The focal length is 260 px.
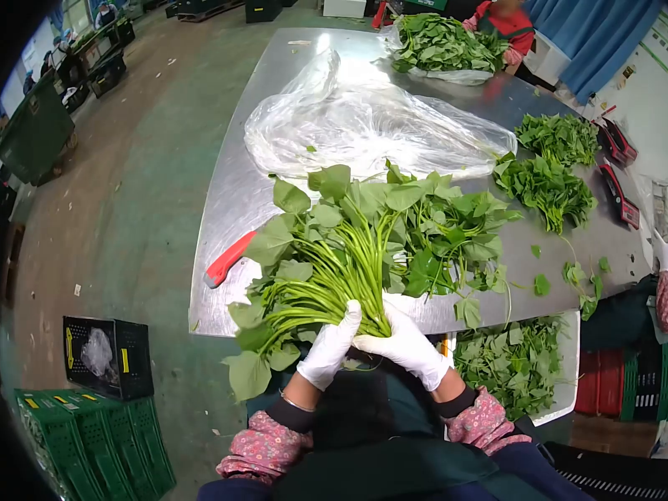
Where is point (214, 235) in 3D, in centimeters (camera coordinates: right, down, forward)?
(-25.5, -3.2, 50.4)

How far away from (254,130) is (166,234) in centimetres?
108.8

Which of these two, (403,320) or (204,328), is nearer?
(403,320)

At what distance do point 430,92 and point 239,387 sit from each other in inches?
40.93

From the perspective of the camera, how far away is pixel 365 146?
0.57 meters

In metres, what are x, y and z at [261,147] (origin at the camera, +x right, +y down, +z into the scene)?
(-0.169, -0.232, 0.534)

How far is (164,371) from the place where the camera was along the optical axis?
966mm

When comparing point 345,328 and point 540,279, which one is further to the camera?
point 540,279

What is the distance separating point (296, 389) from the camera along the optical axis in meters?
0.31

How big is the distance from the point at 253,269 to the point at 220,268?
0.218ft

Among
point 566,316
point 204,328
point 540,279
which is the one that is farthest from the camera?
point 566,316

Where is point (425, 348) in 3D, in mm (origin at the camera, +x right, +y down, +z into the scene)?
(119, 130, 308)

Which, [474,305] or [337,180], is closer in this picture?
[337,180]

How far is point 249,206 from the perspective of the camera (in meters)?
0.53

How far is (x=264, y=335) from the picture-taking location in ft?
1.04

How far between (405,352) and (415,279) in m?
0.17

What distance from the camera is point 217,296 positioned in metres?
0.46

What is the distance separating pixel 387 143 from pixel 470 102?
64.1 cm

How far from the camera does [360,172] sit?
56.2cm

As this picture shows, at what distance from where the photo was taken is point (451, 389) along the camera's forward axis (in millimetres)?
295

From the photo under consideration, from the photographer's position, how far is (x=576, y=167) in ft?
2.44

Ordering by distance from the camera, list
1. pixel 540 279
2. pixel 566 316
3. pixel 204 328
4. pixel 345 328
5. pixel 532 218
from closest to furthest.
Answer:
pixel 345 328 < pixel 204 328 < pixel 540 279 < pixel 532 218 < pixel 566 316

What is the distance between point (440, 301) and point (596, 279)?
0.62 metres
